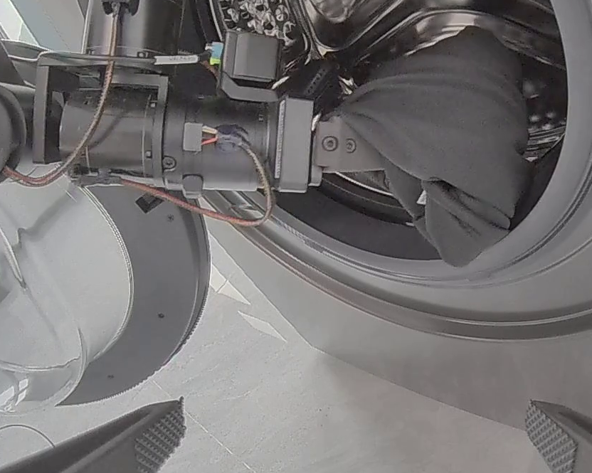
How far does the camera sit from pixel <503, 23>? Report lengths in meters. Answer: 0.323 m
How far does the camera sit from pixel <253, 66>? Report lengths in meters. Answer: 0.197 m
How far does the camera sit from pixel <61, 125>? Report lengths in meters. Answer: 0.175 m
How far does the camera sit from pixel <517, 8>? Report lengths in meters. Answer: 0.302 m
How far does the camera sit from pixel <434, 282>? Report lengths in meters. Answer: 0.260 m
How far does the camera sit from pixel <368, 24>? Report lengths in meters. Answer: 0.445 m
